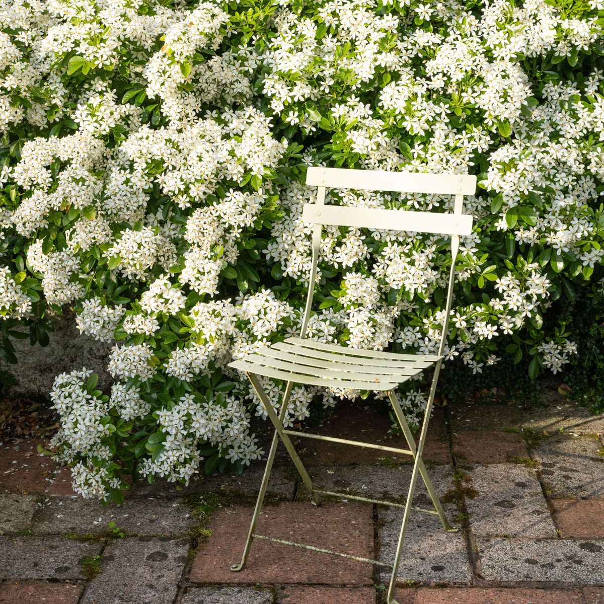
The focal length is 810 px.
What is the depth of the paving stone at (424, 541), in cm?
283.8
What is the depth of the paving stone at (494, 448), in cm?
358.6
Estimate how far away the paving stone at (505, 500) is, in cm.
312.3
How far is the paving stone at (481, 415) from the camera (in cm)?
389.6
